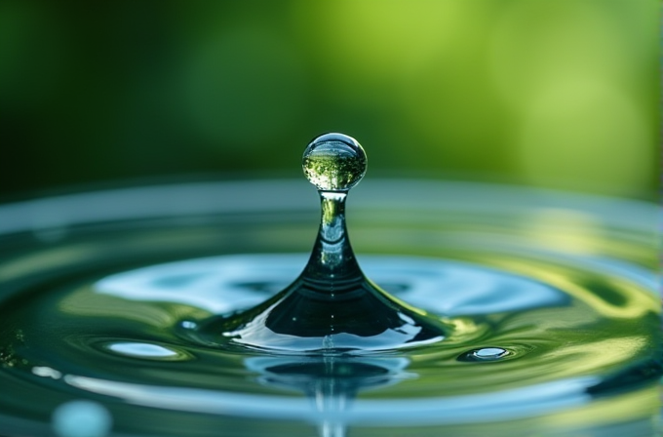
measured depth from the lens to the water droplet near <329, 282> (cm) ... 12.3
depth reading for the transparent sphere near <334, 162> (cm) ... 12.4
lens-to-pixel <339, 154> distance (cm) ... 12.4
